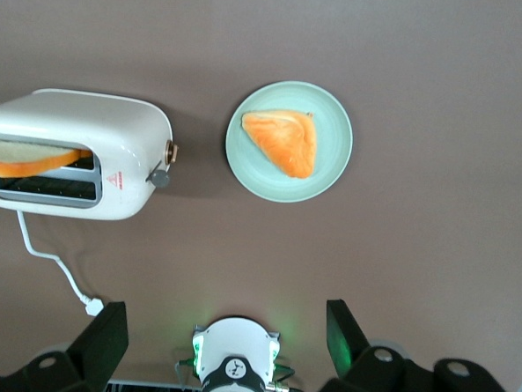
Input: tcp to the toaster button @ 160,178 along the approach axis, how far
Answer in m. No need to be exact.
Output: 0.28 m
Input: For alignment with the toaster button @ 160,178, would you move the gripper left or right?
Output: left
